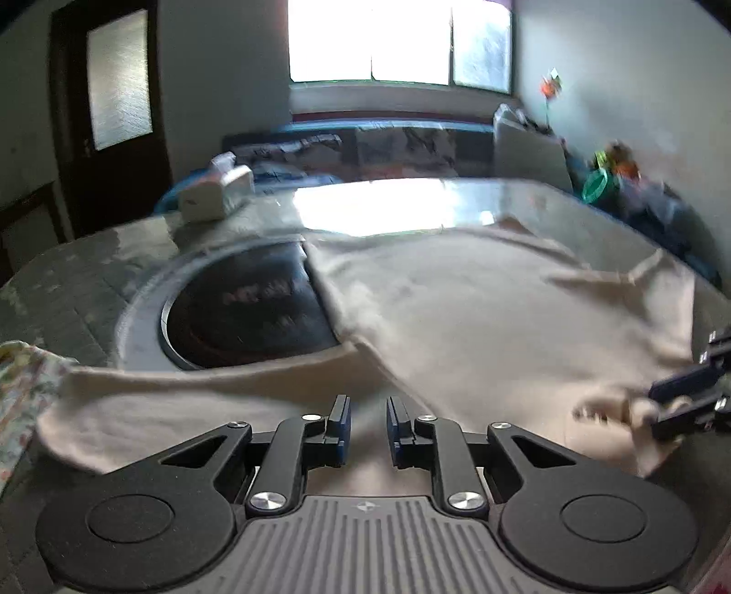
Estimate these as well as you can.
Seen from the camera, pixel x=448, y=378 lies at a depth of 20.0 cm.
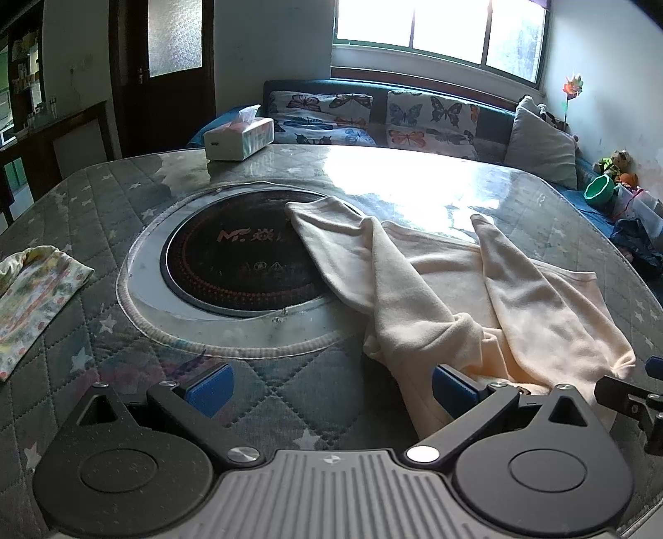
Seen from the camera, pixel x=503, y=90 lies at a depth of 203.4 cm.
